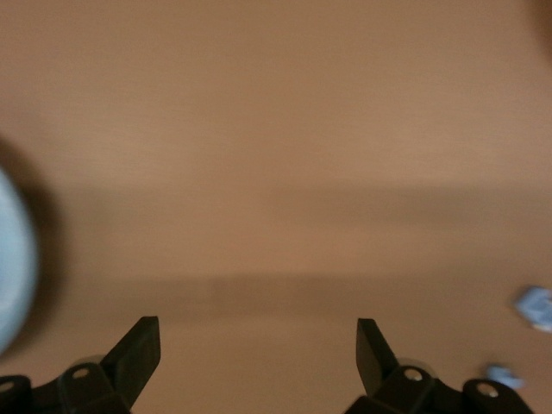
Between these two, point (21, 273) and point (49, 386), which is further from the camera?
point (21, 273)

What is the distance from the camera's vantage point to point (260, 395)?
10.67 inches

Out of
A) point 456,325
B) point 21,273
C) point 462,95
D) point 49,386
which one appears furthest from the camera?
point 456,325

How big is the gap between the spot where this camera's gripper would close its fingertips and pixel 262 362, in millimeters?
120

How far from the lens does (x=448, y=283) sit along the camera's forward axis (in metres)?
0.267

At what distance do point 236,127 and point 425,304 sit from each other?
8.03 inches

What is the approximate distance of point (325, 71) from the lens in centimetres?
24.5

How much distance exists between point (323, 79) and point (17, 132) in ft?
0.741

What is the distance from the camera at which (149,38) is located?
0.779 ft

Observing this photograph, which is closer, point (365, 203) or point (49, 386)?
point (49, 386)

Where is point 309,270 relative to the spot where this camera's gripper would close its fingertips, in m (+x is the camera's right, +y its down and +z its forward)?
(0.034, -0.016, 0.097)

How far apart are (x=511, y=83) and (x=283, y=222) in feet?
0.665

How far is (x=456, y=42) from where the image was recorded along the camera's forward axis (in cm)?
24.6

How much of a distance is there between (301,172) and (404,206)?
85mm

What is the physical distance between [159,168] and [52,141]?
8.0 cm

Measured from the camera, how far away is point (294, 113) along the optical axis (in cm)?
24.7

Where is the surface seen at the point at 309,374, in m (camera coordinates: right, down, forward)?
(0.025, 0.134, 0.271)

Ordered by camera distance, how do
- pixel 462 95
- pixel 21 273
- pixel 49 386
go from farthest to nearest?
1. pixel 462 95
2. pixel 21 273
3. pixel 49 386

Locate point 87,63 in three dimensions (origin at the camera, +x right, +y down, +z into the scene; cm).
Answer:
(-13.7, -10.6, 23.8)

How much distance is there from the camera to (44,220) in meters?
0.248

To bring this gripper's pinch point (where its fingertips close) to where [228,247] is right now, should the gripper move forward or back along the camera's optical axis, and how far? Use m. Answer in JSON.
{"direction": "forward", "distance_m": 0.092}

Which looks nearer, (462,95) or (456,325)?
(462,95)

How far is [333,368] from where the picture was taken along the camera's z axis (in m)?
0.271

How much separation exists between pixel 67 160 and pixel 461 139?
297 mm

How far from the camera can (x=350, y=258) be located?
26.2 cm

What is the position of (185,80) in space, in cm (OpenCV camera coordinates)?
(-6.8, -9.4, 24.2)

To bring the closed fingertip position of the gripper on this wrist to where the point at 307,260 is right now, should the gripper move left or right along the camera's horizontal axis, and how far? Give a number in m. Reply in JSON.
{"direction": "right", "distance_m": 0.033}
